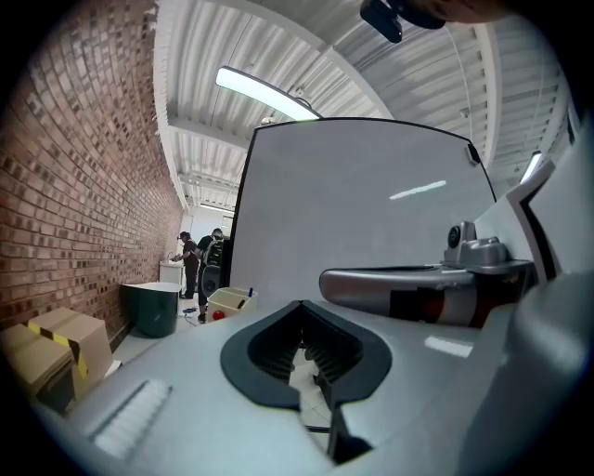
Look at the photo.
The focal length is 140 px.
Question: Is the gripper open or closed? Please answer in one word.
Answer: Open

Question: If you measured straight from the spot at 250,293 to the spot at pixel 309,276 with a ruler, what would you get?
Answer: 18.2 cm

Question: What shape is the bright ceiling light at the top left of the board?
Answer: A long, narrow strip

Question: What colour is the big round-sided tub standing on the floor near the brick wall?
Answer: The tub is dark green.

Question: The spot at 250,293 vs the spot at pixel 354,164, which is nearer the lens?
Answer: The spot at 250,293

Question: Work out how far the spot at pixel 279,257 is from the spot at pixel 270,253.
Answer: 3.5 cm

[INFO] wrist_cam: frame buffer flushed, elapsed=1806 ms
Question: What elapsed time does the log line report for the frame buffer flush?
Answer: The log line reports an elapsed time of 1806 ms.

